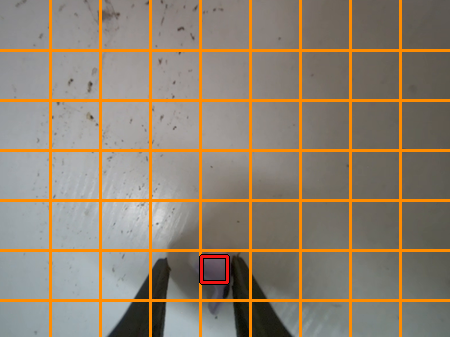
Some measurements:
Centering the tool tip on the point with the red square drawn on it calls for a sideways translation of 0.8 centimetres right.
